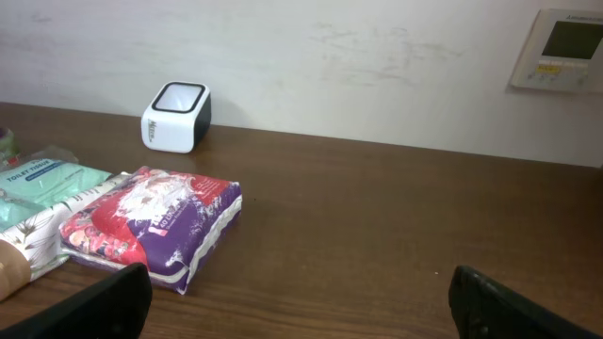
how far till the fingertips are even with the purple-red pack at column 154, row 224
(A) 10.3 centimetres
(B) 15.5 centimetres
B
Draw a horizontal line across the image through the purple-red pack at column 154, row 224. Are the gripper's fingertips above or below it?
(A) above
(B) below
B
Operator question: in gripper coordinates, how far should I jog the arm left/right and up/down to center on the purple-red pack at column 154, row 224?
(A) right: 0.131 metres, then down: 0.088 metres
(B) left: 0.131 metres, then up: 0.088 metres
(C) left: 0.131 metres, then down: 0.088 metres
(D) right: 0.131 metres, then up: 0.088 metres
C
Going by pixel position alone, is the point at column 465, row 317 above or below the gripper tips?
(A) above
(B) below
B
